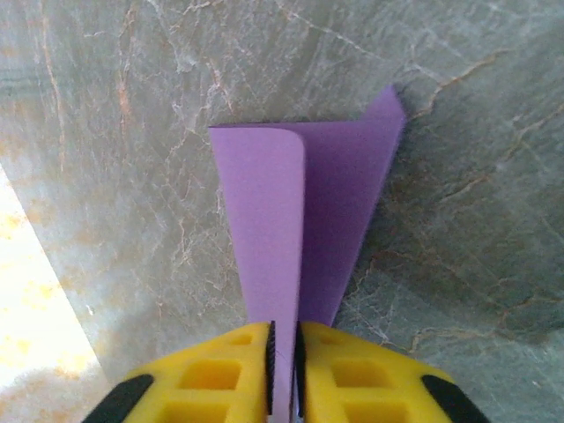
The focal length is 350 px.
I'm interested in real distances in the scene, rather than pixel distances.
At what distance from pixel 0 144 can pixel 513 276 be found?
0.652 meters

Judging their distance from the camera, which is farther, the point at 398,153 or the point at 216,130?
the point at 216,130

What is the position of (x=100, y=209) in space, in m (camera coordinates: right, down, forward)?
(-0.148, 0.001, 0.275)

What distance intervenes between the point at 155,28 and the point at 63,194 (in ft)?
0.898

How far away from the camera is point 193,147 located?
0.494ft

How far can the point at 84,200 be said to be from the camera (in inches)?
11.90

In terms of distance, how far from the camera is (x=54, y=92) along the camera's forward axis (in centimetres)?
25.8

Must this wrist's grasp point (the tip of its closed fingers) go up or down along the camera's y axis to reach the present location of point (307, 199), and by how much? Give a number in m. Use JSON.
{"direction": "up", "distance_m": 0.038}

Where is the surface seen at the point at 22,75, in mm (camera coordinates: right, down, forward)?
(-232, -118, 301)

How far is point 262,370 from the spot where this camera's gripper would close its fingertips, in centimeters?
2.7

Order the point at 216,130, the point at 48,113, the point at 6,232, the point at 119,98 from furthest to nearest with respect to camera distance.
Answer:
the point at 6,232 > the point at 48,113 > the point at 119,98 > the point at 216,130

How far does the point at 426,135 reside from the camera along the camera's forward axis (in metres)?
0.080

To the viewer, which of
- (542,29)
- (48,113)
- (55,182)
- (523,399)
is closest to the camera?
(542,29)

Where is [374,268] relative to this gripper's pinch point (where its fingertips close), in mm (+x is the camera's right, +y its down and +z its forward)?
(27, -17, 12)

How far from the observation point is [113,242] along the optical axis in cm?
28.4

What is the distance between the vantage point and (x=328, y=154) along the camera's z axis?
9.5 centimetres

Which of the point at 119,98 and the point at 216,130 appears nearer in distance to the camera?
the point at 216,130

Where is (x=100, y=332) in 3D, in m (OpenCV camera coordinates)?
(-0.259, 0.174, 0.478)

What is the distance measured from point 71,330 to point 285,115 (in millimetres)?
700

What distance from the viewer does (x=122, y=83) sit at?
0.176 m

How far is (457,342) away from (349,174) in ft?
0.180

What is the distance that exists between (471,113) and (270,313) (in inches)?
4.13

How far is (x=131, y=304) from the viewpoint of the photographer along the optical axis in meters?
0.311

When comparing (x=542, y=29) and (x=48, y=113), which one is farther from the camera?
(x=48, y=113)

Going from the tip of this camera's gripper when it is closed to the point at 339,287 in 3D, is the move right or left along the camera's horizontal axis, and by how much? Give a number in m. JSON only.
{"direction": "right", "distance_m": 0.017}

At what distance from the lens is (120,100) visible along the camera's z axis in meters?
0.184

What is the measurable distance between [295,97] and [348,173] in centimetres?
2.9
